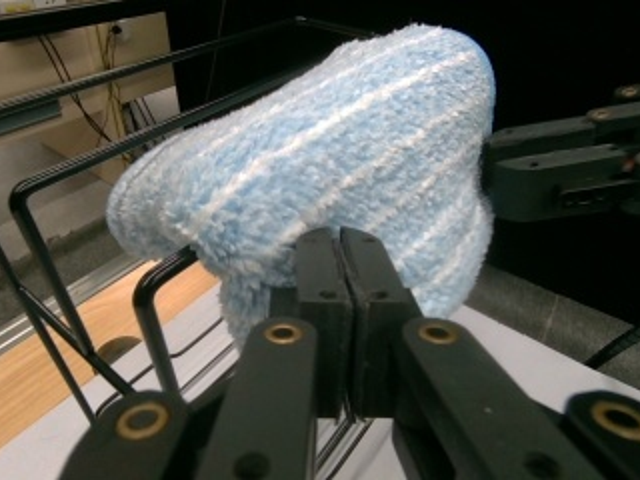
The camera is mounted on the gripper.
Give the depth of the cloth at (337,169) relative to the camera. 0.11 meters
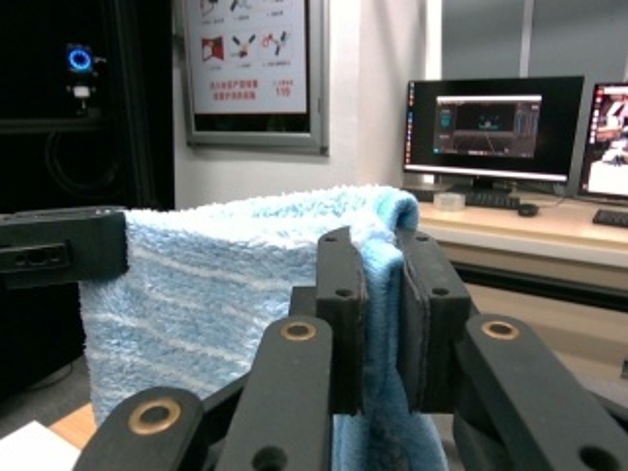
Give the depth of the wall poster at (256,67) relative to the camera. 1.46 meters
